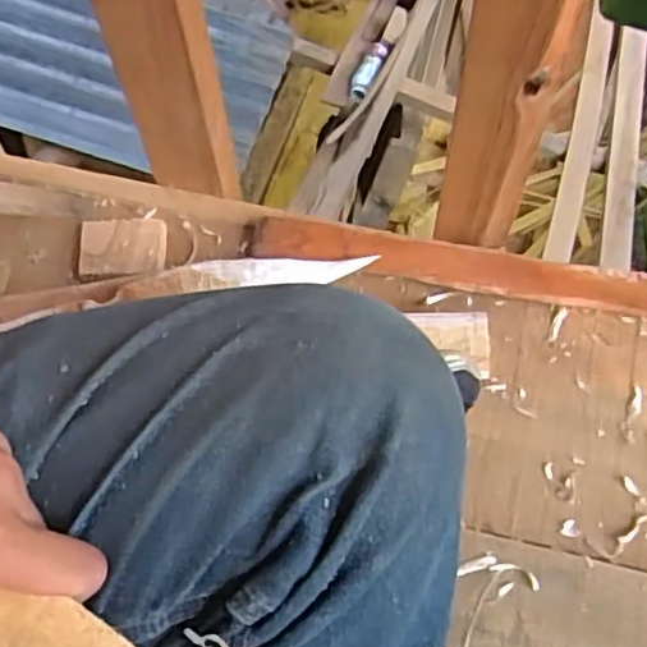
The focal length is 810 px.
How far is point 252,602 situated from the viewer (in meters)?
0.266

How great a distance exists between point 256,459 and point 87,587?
2.77 inches

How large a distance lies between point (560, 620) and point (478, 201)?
257mm

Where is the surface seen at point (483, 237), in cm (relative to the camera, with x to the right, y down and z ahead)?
(10.8, -5.8, 54.2)

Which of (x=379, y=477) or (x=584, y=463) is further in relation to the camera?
(x=584, y=463)

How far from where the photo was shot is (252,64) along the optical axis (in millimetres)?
1624

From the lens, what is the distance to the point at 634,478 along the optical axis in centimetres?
49.0

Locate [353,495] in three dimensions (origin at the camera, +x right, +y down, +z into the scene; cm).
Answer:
(1.0, 5.8, 27.3)

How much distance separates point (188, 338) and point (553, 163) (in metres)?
1.687

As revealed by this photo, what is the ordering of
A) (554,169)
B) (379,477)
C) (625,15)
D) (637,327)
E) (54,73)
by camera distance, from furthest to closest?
(554,169)
(54,73)
(625,15)
(637,327)
(379,477)

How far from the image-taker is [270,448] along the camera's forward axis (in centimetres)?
27.4

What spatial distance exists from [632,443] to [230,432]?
31.7cm

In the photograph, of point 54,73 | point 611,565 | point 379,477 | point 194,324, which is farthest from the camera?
point 54,73

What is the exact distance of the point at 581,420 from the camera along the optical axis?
0.507m

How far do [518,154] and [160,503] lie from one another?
0.300 m

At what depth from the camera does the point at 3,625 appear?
26.1cm

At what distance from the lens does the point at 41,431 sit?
0.303 meters

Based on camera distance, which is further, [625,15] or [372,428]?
[625,15]

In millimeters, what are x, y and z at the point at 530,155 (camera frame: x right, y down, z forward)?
(122, -99, 475)

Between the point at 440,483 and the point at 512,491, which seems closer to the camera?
the point at 440,483

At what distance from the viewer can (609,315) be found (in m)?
0.531

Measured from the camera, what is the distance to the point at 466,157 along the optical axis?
1.553 feet

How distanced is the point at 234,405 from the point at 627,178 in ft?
5.533
